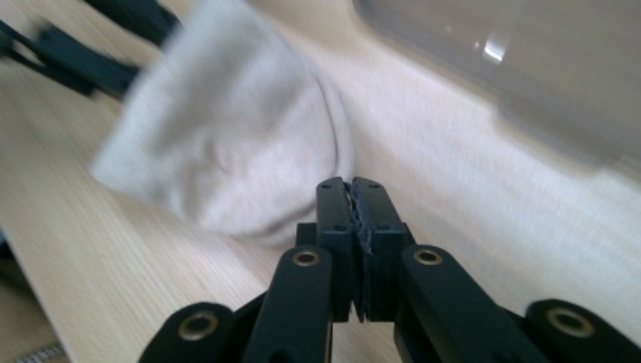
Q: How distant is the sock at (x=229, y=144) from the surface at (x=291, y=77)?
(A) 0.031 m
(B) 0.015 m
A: (A) 0.031 m
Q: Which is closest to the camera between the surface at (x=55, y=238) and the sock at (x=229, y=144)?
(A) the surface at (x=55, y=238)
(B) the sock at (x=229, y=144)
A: (B) the sock at (x=229, y=144)
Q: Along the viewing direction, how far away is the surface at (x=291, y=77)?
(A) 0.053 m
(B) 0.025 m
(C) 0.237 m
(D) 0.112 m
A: (D) 0.112 m
